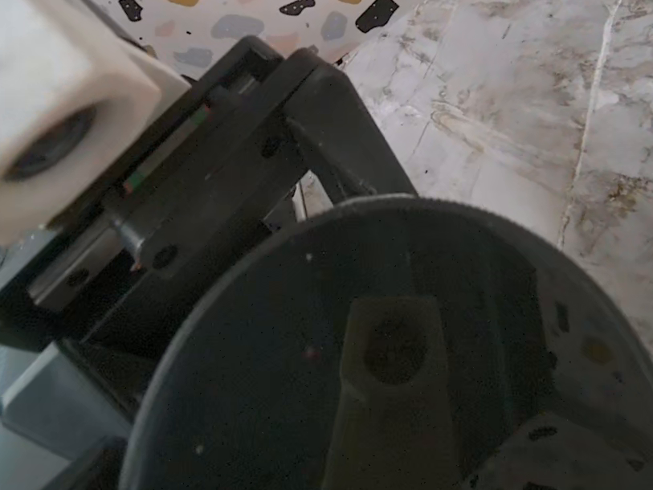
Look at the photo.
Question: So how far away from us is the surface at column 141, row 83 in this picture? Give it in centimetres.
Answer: Approximately 8.9 cm

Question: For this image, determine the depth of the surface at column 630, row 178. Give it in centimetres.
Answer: Approximately 34.6 cm

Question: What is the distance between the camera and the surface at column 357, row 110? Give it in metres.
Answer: Approximately 0.145 m

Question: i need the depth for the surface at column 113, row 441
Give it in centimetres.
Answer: Approximately 10.5 cm

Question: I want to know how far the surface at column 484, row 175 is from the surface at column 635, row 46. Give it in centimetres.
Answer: Approximately 15.2 cm

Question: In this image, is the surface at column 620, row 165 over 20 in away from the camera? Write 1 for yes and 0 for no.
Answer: 0

